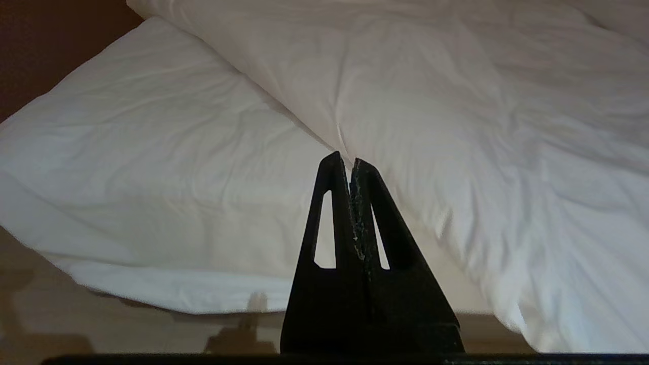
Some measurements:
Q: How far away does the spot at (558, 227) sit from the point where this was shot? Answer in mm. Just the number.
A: 372
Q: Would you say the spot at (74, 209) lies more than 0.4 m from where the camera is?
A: yes
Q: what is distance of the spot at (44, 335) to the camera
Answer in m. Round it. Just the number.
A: 0.81
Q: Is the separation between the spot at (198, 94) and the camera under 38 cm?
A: no
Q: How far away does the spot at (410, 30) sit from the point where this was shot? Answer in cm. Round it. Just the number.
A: 60
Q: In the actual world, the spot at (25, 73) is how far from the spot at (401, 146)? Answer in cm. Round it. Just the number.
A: 163
